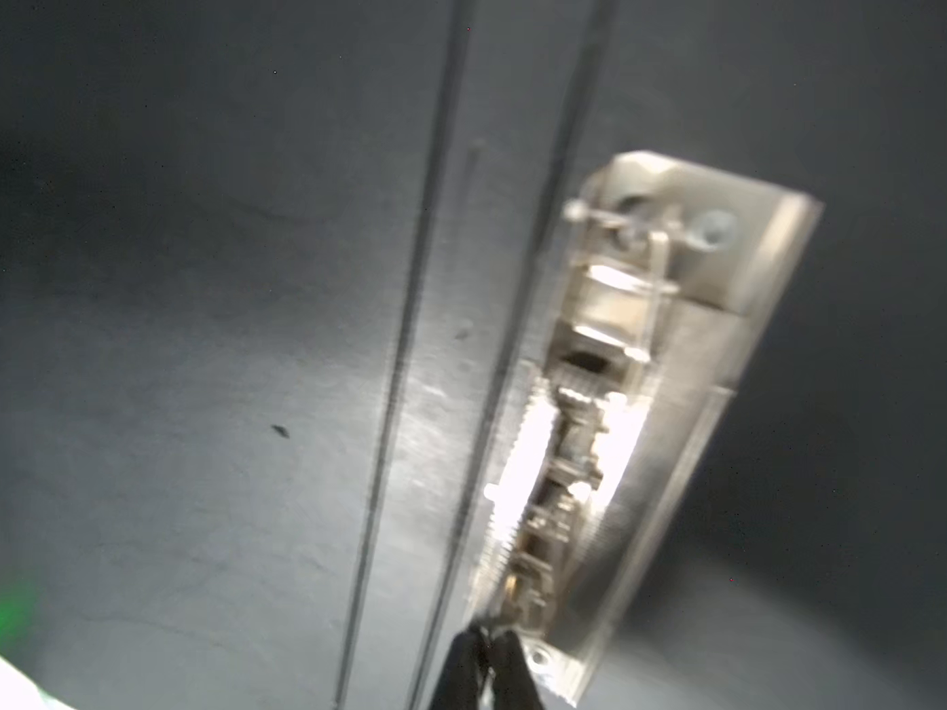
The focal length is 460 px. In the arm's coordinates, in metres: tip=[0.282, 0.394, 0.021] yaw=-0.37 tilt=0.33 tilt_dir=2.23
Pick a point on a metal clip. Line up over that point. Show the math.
Metal clip: at (635, 395)
Going straight down, the gripper lands at: (497, 626)
Gap right in the picture ≈ 0.025 m
Gap up in the picture ≈ 0.055 m
Picture right, in the arm's axes = (cos(yaw), sin(yaw)) = (cos(-0.37), sin(-0.37)) = (0.932, -0.362)
Picture up, in the arm's axes = (-sin(yaw), cos(yaw)) = (0.362, 0.932)
Move = gap right * picture right + gap up * picture up = 0.025 * (0.932, -0.362) + 0.055 * (0.362, 0.932) = (0.043, 0.042) m
Goal = tip + move = (0.282, 0.394) + (0.043, 0.042) = (0.325, 0.436) m
Distance to move = sqrt(0.043^2 + 0.042^2) = 0.060 m
Lined up before moving (within 0.02 m)? 0.060 >= 0.02, so no
